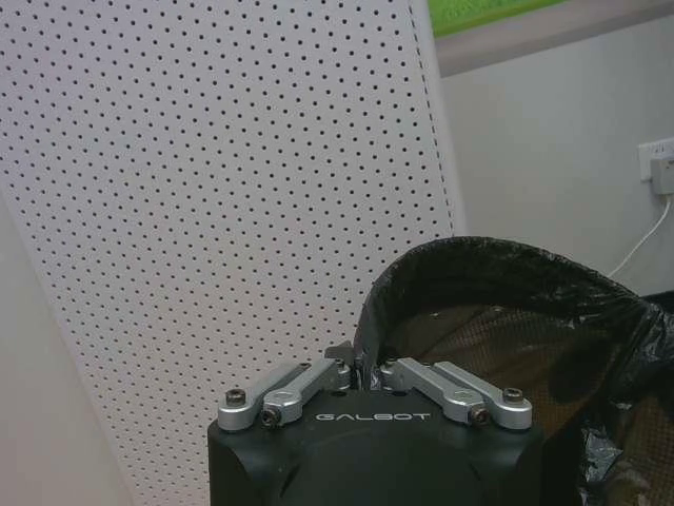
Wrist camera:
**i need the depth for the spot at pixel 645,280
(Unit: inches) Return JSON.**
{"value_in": 40.9}

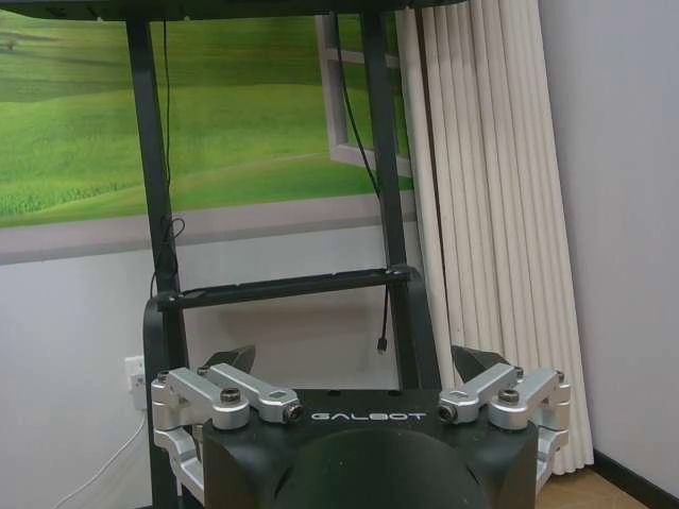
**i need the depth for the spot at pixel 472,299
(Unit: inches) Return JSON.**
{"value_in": 39.2}

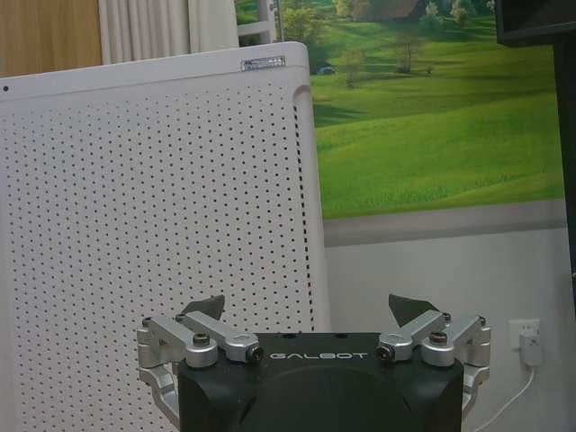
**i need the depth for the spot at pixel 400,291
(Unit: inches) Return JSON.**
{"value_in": 42.2}

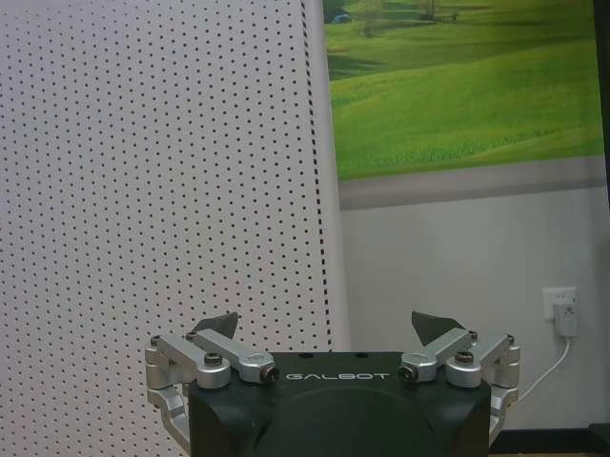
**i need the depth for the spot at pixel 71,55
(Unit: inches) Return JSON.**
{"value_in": 21.6}

